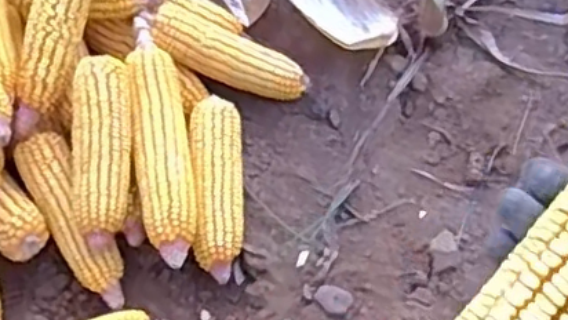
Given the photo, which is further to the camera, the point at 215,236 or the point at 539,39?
the point at 539,39

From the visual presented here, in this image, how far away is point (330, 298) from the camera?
0.79 metres

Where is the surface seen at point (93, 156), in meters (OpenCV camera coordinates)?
(-0.181, -0.004, 0.767)

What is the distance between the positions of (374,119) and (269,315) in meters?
0.24

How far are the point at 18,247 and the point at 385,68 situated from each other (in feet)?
1.43

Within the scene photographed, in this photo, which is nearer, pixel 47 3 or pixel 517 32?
pixel 47 3

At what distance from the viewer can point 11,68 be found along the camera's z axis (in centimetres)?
80.2

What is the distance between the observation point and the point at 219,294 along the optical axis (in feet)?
2.69

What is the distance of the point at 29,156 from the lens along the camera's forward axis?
0.80 meters

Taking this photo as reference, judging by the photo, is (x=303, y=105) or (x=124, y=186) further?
(x=303, y=105)

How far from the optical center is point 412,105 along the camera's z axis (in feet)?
2.89

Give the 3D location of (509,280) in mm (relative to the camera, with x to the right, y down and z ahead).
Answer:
(83, 44, 284)

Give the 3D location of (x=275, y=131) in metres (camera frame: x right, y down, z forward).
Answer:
(-0.010, -0.032, 0.888)

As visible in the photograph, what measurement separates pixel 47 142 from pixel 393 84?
37.5 centimetres

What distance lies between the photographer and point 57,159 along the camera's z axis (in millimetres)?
801

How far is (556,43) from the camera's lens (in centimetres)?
91.0

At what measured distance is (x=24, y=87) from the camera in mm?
792

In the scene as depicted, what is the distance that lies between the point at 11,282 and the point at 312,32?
0.43 meters

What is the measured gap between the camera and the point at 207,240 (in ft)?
2.58

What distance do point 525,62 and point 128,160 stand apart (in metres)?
0.47

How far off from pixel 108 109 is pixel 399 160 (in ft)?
1.03
